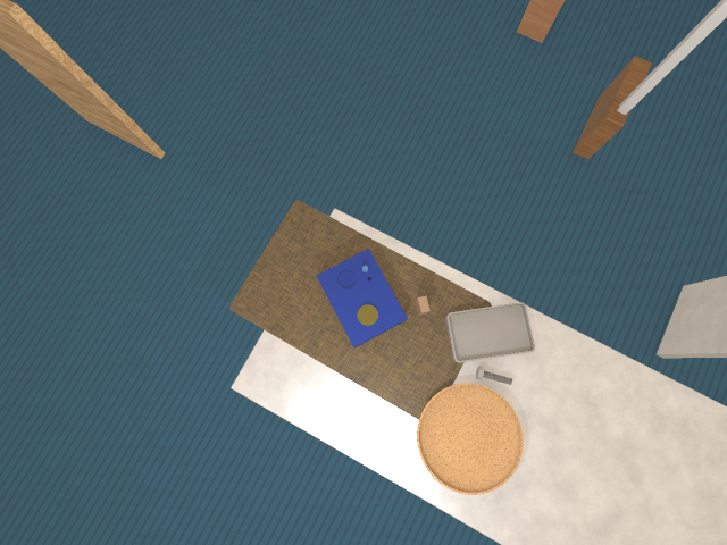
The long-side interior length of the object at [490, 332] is 18.7 cm.
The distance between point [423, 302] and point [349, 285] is 18.1 cm.
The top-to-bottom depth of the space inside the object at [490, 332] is 1.6 cm.
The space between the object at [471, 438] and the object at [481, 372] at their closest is 1.5 cm.
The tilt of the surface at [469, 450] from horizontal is 0°.
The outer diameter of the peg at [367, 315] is 4.9 cm.
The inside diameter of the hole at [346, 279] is 4.5 cm.
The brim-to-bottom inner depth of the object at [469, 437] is 2.8 cm.
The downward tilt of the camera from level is 78°.
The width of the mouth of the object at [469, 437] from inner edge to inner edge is 23.0 cm.
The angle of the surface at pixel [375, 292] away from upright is 90°.
